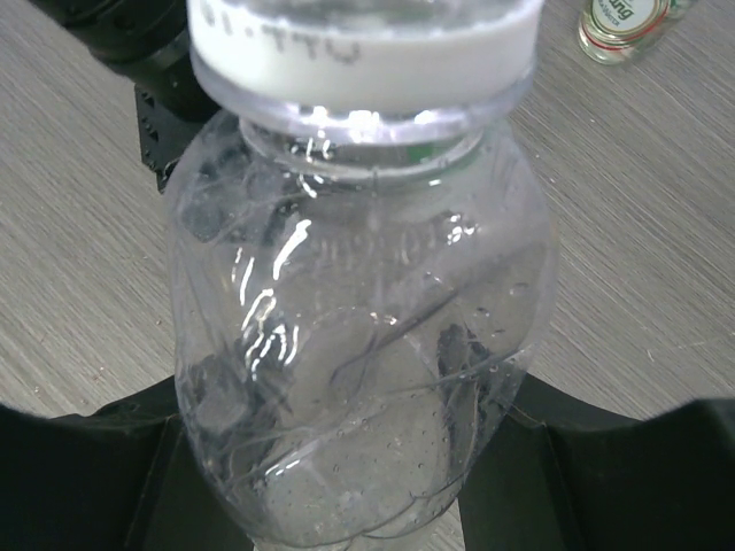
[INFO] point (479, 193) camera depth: 33 cm.
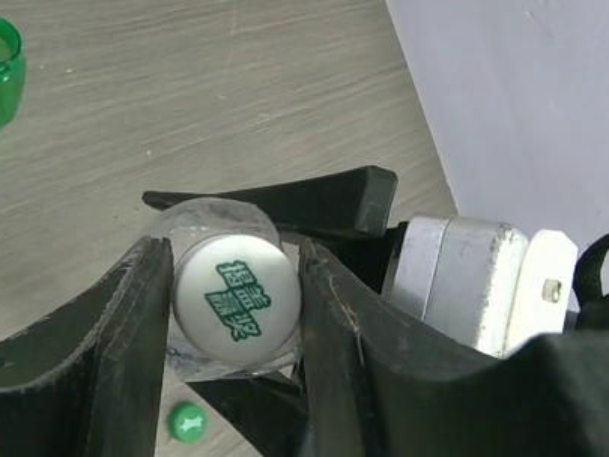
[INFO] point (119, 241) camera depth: 46 cm.
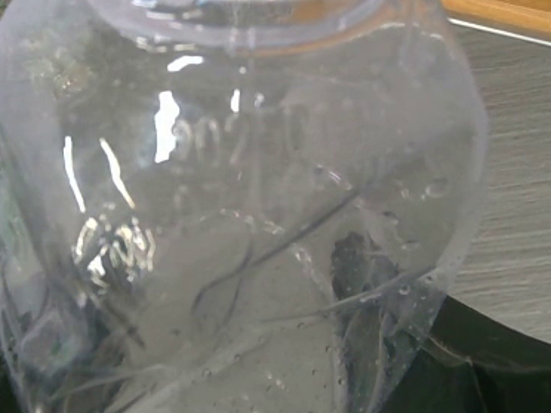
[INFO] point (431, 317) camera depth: 9 cm.
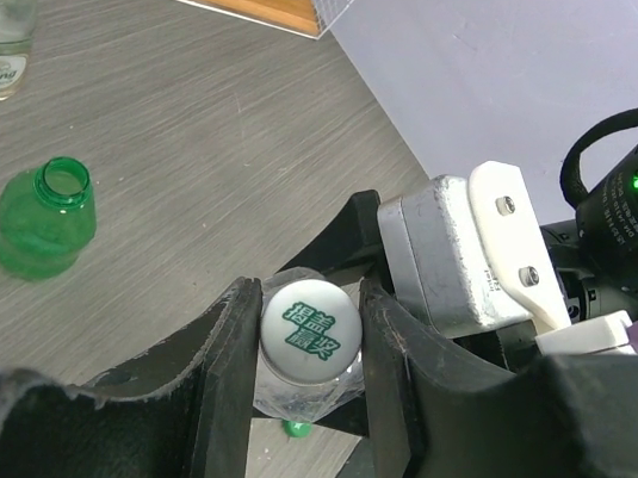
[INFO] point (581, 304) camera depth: 19 cm.
